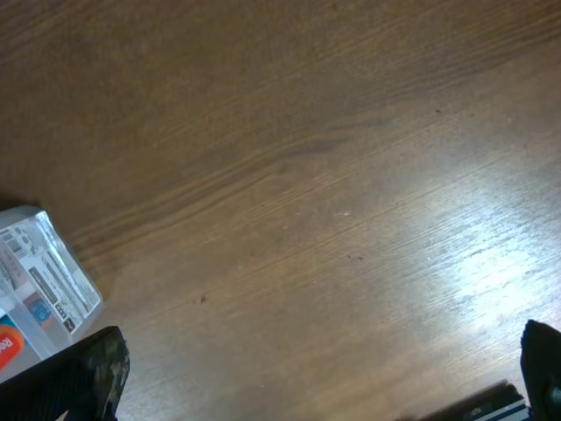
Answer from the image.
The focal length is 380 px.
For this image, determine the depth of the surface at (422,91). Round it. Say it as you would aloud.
thirty-one centimetres
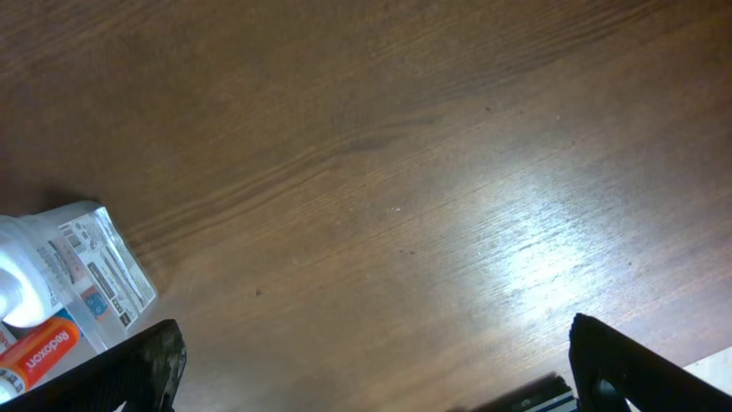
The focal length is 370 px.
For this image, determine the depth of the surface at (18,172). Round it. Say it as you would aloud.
thirty-one centimetres
